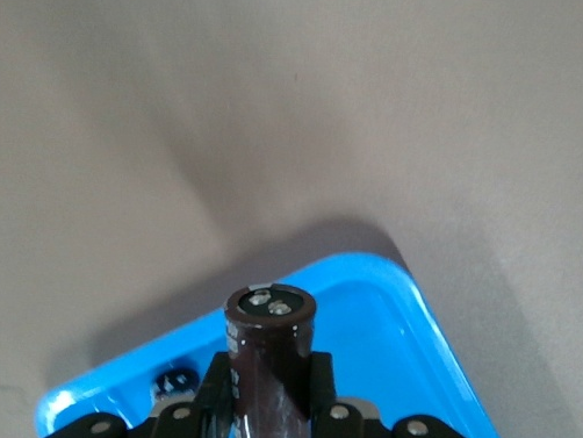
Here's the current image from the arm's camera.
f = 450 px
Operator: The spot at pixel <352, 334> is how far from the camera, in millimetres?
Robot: around 269 millimetres
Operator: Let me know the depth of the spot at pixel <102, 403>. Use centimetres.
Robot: around 30.9 centimetres
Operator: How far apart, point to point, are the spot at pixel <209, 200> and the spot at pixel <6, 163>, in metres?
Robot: around 0.126 metres
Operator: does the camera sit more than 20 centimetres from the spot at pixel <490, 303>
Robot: yes
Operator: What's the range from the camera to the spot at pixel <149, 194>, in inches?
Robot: around 10.4 inches
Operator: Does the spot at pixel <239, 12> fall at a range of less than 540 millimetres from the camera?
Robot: yes
